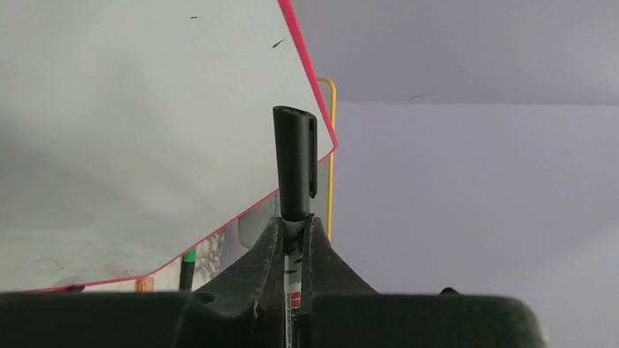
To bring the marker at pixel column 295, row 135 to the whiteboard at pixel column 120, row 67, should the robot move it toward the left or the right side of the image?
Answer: left
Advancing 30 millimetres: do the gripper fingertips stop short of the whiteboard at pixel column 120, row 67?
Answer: Yes
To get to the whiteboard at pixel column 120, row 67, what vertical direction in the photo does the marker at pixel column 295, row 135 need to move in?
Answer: up
